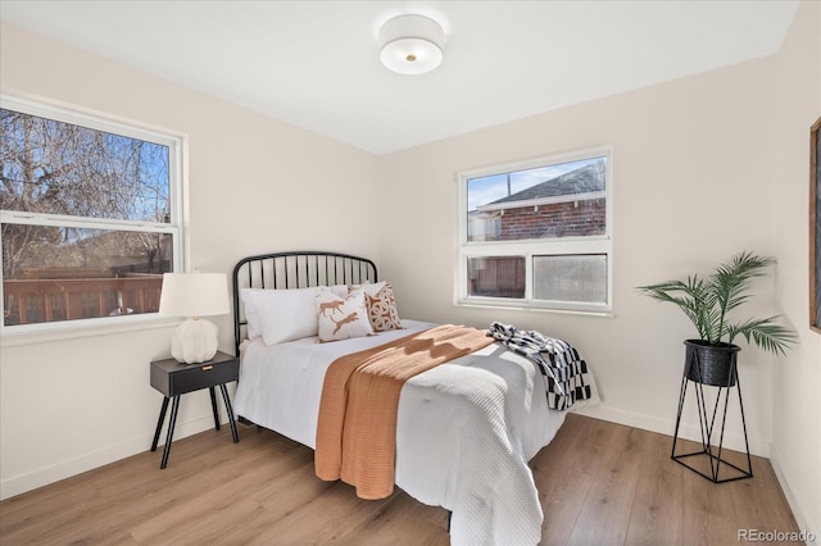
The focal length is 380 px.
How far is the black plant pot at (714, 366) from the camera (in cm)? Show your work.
Edges: (684, 363), (737, 363)
True span ≈ 28.8 cm
Span in pixels = 737 − 684 = 53 px
Depth = focal length × true span ÷ span in pixels = 380 × 28.8 ÷ 53 = 206.5 cm
